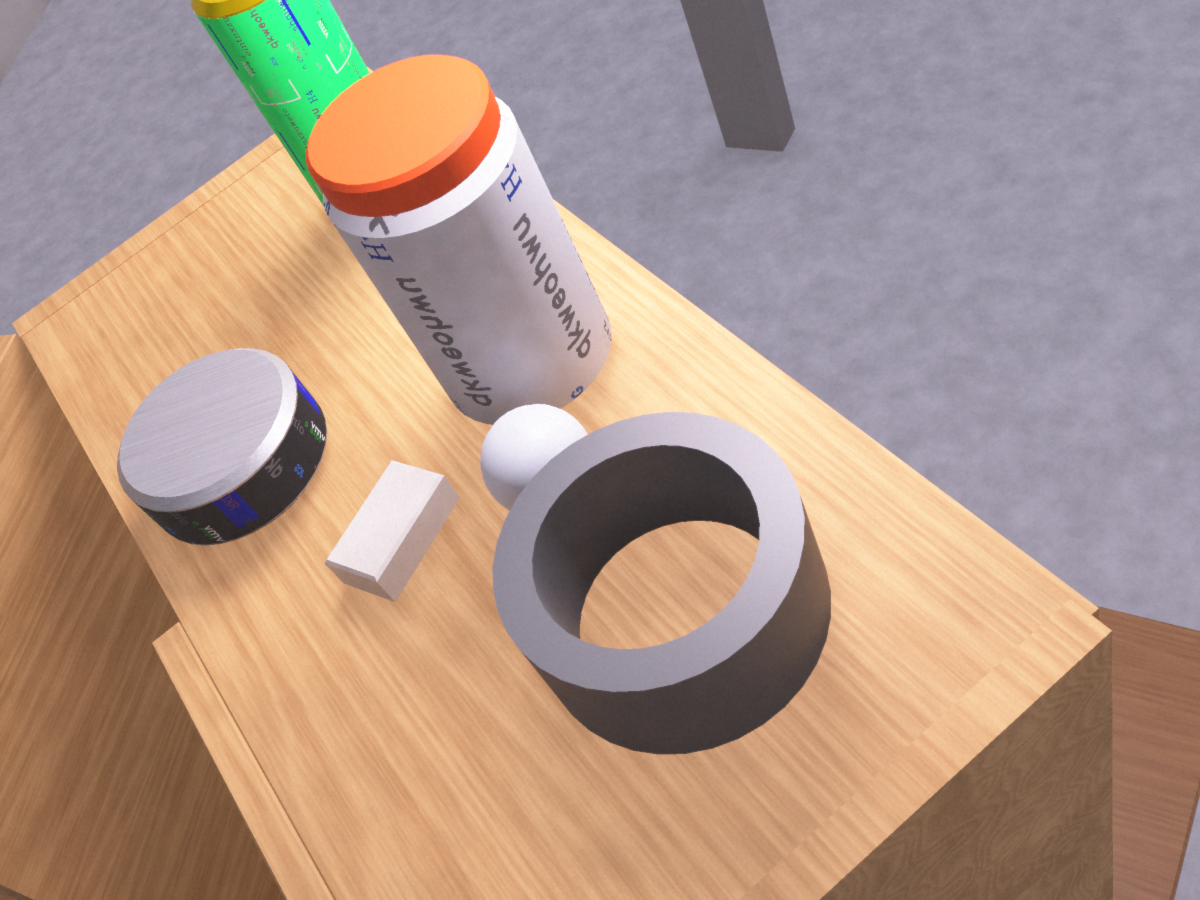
Measured in 3D, the distance from the can located at (222,446) to the block located at (393,530) is 9 cm.
Looking through the camera, the can located at (222,446) is about 51 cm away.
The estimated distance from the spot at pixel (1083,788) to the jar located at (460,235) is 30 cm.
The actual distance between the spot at pixel (97,695) and the spot at pixel (1163,131) is close to 247 cm.
Measured point to point, the spot at pixel (776,439) and the spot at pixel (358,35) are 366 cm apart.
Looking at the block located at (393,530) and the spot at pixel (97,695), what sits nearer the lens is the block located at (393,530).
The real-world distance between the spot at pixel (851,644) and the spot at pixel (318,470) is approximately 25 cm.
